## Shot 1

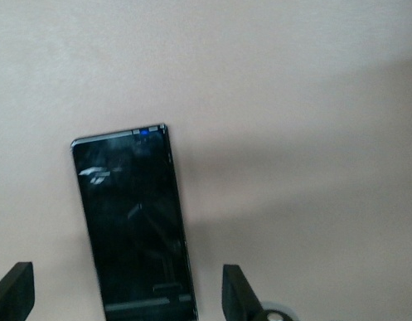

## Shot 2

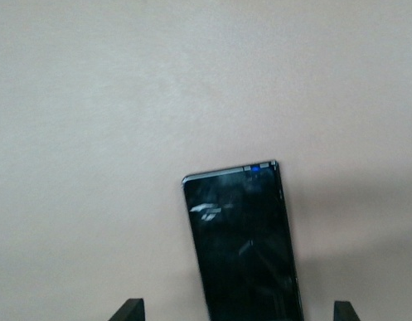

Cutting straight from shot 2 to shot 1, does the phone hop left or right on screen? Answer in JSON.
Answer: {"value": "left"}
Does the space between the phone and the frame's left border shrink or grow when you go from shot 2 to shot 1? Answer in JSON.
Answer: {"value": "shrink"}
